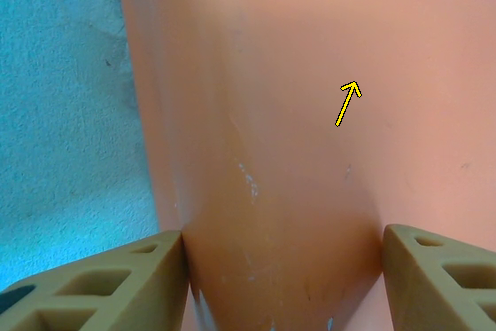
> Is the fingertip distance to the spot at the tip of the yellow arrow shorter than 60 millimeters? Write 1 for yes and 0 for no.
1
